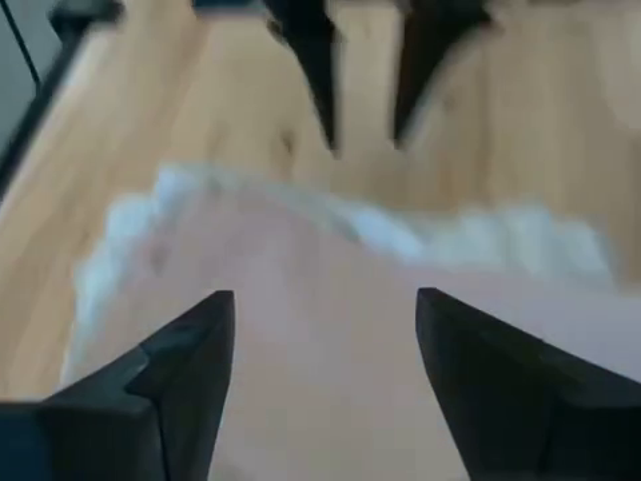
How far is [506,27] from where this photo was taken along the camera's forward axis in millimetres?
326

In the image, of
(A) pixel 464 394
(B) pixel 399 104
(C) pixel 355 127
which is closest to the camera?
(A) pixel 464 394

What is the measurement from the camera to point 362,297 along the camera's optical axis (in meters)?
0.242

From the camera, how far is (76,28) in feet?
1.046

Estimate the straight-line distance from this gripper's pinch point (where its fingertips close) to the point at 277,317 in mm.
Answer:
131

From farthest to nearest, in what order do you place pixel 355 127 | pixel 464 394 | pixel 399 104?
pixel 355 127 → pixel 399 104 → pixel 464 394

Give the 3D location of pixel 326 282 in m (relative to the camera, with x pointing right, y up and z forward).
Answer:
(0.003, -0.024, 0.245)

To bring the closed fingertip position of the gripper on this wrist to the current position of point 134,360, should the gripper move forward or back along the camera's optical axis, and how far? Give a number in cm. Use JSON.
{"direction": "back", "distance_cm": 4.4}

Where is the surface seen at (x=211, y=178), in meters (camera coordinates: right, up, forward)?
(-0.069, 0.039, 0.269)

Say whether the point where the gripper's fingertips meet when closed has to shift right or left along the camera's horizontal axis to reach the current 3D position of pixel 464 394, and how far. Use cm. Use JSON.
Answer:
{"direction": "right", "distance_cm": 2.6}

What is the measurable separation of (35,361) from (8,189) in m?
0.116

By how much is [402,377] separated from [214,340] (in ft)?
0.541

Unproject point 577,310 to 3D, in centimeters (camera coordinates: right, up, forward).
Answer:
(13.7, -3.8, 24.3)

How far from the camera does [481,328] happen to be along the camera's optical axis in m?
0.085

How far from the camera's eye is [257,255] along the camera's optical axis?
25.0 cm

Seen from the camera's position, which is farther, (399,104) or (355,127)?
(355,127)

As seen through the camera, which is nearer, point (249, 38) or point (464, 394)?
point (464, 394)

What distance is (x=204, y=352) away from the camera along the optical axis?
3.00 inches

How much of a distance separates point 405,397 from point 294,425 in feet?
0.188

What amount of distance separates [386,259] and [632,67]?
8.87 inches

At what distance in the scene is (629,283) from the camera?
0.818 ft

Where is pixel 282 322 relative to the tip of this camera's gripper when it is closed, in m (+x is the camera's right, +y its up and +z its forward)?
(-0.023, -0.025, 0.125)

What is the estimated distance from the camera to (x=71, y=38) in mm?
315

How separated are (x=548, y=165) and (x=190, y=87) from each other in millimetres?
240

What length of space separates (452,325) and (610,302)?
0.668 ft

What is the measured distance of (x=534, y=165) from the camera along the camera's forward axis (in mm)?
279
